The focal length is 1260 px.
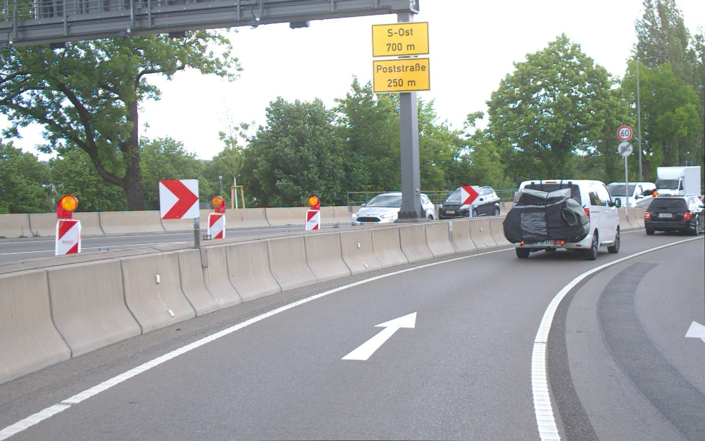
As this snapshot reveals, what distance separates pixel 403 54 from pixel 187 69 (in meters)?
20.8

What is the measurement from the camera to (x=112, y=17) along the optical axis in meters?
32.7

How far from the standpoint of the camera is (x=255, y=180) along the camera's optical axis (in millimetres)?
67166

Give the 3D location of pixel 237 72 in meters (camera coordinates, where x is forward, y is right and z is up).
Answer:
(51.58, -4.62, 5.82)

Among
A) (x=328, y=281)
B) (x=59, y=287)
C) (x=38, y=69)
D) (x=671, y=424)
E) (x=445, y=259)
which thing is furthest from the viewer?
(x=38, y=69)

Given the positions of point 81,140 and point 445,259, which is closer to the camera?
point 445,259

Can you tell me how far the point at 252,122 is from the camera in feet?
222

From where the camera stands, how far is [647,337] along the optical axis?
14.3 metres

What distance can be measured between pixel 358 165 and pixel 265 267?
45810 millimetres

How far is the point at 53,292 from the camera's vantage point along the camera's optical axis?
37.0 feet

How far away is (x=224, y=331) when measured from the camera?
46.5 ft

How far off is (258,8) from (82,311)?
2022 cm

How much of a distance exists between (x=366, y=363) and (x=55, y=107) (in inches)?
1612

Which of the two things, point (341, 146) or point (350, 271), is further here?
point (341, 146)

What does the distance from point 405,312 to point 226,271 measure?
244 centimetres

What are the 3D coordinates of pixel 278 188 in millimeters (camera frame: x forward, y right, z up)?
(64795, -3706, 1419)

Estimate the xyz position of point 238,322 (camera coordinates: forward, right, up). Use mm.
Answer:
(15035, -1335, -1268)

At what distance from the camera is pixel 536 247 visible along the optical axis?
28.2 m

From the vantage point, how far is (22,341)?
1047 centimetres

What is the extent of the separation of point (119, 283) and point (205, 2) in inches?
835

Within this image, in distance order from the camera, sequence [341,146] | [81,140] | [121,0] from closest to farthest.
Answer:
1. [121,0]
2. [81,140]
3. [341,146]

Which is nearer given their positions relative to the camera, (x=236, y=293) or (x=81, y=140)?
(x=236, y=293)

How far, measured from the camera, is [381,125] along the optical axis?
217ft
